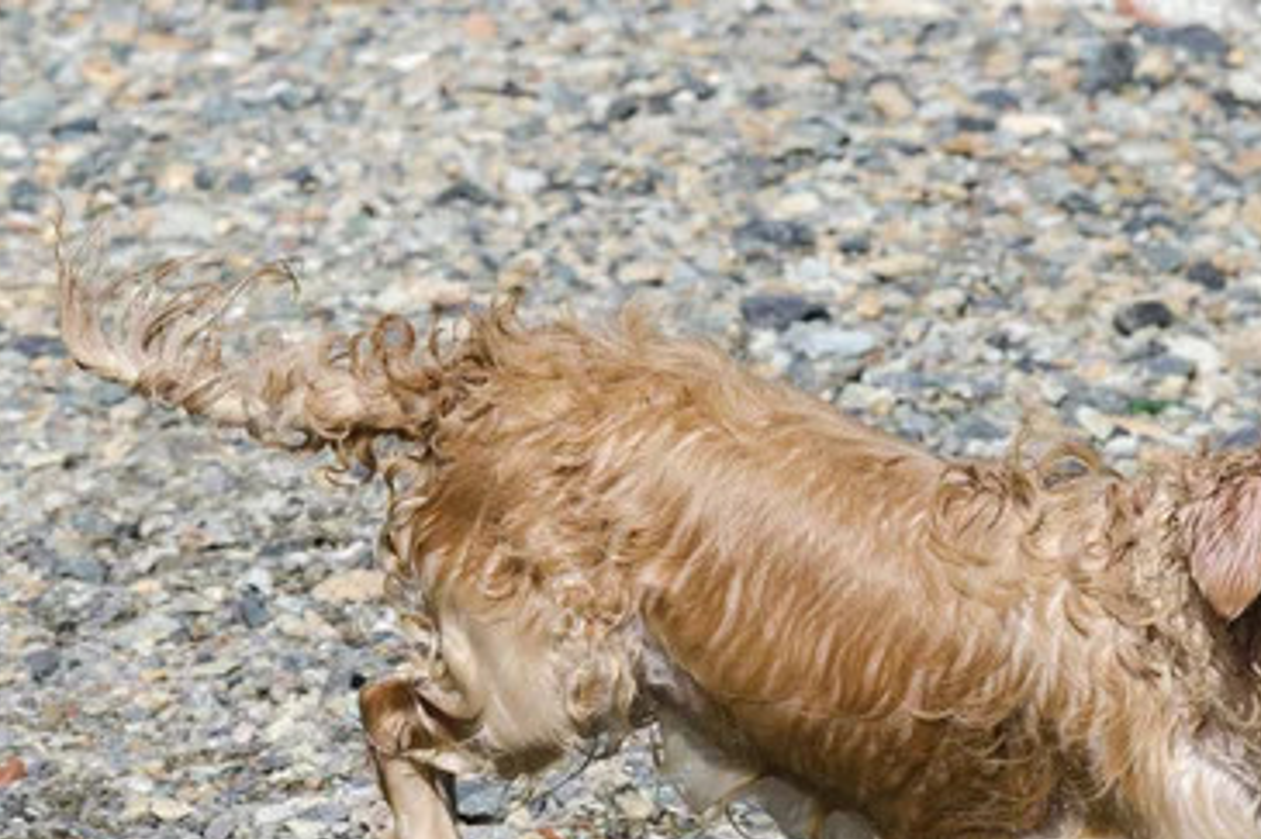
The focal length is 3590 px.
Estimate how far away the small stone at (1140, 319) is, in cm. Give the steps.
Edge pixels: (1112, 323), (1174, 312)
True span ≈ 21.7 cm
Apparent span = √((1174 − 1112)² + (323 − 312)²) = 63 px
Distance = focal length × true span ÷ apparent span = 3590 × 21.7 ÷ 63 = 1236.6 cm
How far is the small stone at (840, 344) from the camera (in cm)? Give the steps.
Edge pixels: (793, 341), (878, 346)
True span ≈ 28.9 cm
Apparent span = √((878 − 793)² + (346 − 341)²) = 85 px
Distance = focal length × true span ÷ apparent span = 3590 × 28.9 ÷ 85 = 1220.6 cm
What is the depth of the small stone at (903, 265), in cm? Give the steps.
Edge pixels: (867, 268), (932, 265)
True span ≈ 23.0 cm
Apparent span = √((932 − 867)² + (268 − 265)²) = 65 px
Distance = focal length × true span ÷ apparent span = 3590 × 23.0 ÷ 65 = 1270.3 cm
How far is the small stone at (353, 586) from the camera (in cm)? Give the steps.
Edge pixels: (312, 590), (384, 584)
True span ≈ 20.6 cm
Apparent span = √((384 − 312)² + (590 − 584)²) = 72 px
Distance = focal length × true span ÷ apparent span = 3590 × 20.6 ÷ 72 = 1027.1 cm
